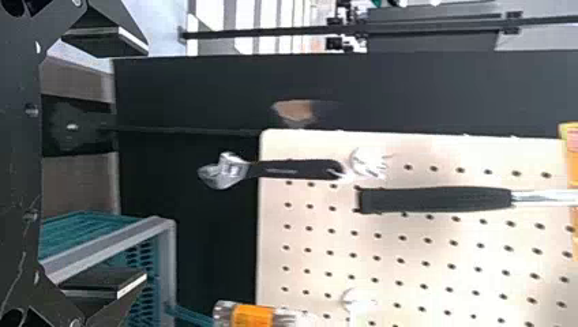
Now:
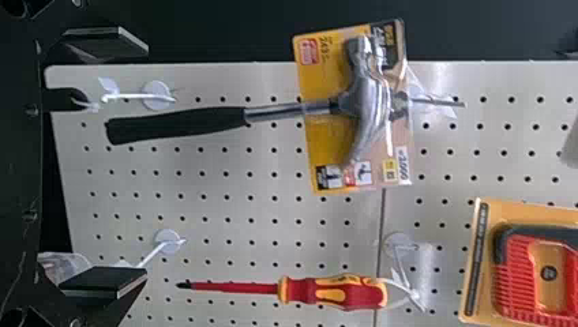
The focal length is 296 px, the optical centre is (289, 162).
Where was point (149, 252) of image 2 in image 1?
[335, 310]
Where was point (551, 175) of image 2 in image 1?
out of view
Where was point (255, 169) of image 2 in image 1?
[461, 239]
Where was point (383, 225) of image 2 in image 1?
out of view
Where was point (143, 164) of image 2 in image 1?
[343, 223]
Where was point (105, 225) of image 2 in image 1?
[294, 278]
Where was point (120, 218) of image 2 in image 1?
[311, 273]
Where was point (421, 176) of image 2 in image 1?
out of view
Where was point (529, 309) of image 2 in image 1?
out of view
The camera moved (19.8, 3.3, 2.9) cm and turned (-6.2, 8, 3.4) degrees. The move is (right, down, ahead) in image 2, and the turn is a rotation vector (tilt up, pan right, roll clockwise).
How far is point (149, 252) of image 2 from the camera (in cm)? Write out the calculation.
Same point in image 1: (335, 310)
Lens distortion: small
Without the rotation = (335, 310) rotated by (6.2, -8, -3.4) degrees = (299, 269)
Disparity in x = 299 - 149 = 150 px
Pixels from centre = 299 - 289 = 10 px
Depth = (focal length * move right - pixels from centre * move ahead) / disparity = (296 * 19.8 - 10 * 2.9) / 150 = (5860.8 - 29) / 150 = 5831.8 / 150 = 38.9 cm
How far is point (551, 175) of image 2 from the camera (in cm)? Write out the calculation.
Same point in image 1: out of view, so can't triangulate
Depth by eye ~ 32.4 cm
